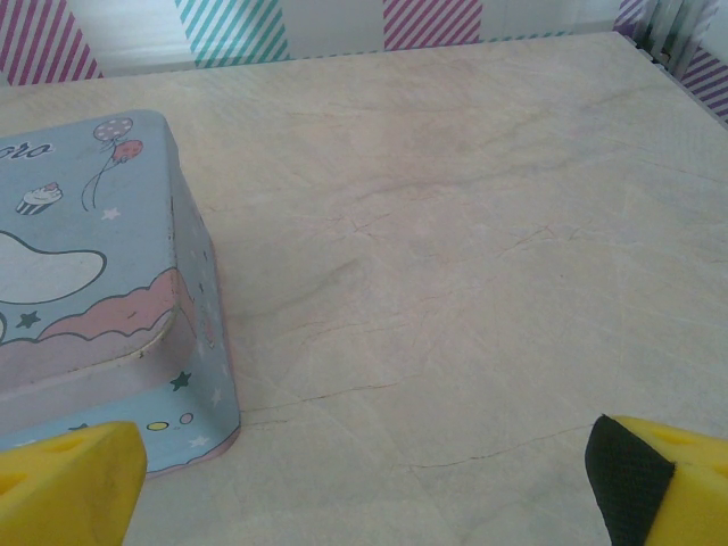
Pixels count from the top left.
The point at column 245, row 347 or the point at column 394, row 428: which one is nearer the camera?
Pretty sure it's the point at column 394, row 428.

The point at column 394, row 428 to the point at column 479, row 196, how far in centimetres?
They're about 14.4 cm apart.

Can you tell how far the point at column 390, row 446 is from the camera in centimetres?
About 16.5 cm.

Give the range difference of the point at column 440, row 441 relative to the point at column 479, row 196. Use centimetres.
Just about -8.9 cm.

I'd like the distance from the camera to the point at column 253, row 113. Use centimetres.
Roughly 33.2 cm from the viewpoint.

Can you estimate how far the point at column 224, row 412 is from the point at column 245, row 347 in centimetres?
They're about 4.5 cm apart.

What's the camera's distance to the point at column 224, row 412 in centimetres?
Roughly 15.6 cm from the viewpoint.

